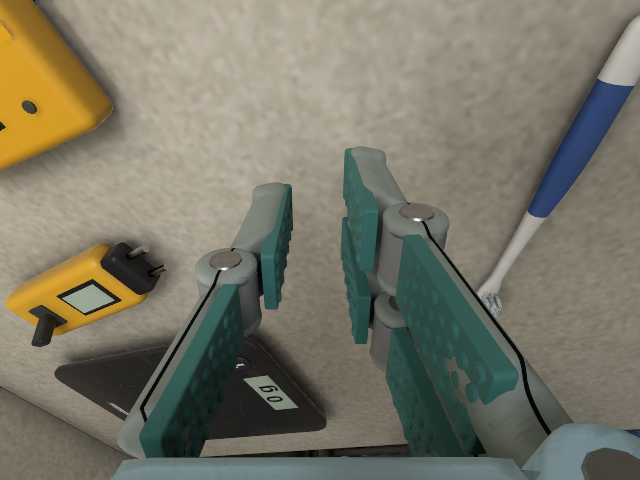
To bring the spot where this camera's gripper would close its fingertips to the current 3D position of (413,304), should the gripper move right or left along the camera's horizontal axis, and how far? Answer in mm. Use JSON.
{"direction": "right", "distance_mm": 20}

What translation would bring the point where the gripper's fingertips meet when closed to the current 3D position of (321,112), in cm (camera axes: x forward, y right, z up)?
(5.8, 0.2, 5.7)

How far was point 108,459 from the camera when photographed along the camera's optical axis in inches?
21.07

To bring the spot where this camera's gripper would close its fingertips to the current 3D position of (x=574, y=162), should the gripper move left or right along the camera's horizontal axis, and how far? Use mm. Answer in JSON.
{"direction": "right", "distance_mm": 118}

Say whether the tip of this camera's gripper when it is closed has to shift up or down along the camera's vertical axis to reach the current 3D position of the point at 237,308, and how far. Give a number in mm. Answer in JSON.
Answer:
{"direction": "down", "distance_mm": 19}

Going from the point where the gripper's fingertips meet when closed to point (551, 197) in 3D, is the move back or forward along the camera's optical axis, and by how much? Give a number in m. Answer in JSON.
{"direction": "forward", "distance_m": 0.067}

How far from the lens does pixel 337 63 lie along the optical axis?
0.567ft

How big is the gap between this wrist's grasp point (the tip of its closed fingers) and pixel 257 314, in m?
0.040

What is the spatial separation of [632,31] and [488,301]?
163 mm

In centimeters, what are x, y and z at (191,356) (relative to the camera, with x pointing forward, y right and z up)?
(7.1, -2.3, -2.1)

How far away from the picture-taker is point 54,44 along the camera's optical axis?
16.8 cm

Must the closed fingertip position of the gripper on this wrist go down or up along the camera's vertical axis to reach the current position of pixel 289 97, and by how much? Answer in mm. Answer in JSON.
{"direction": "up", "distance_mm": 63}

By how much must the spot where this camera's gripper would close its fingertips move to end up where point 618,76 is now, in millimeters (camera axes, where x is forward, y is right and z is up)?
(26, 119, 61)

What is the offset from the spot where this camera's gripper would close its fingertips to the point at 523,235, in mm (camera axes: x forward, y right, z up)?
(88, 113, -1)

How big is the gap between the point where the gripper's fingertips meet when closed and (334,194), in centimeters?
9.3

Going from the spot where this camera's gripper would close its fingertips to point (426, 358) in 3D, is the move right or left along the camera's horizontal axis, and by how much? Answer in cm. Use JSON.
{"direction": "right", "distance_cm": 2.1}

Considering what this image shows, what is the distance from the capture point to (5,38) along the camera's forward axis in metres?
0.155

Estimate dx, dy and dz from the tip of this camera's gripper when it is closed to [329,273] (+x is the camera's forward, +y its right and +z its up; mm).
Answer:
(135, 7, -26)
